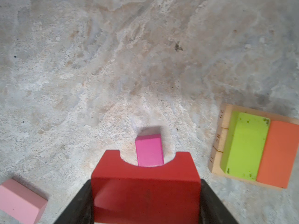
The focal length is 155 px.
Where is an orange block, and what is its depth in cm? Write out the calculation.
Location: (277, 154)
Endpoints: (271, 185), (287, 122)
Apparent size = √((287 - 271)² + (185 - 122)²) = 65 px
Physical size ≈ 5.9 cm
Distance = focal length × physical size / apparent size = 155 × 5.9 / 65 = 14.1 cm
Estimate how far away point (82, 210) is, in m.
0.07
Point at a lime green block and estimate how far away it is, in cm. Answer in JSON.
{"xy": [245, 145], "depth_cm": 15.1}
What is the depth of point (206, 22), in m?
0.18
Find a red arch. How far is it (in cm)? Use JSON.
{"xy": [146, 173], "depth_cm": 8.8}
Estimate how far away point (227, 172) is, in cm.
15.4
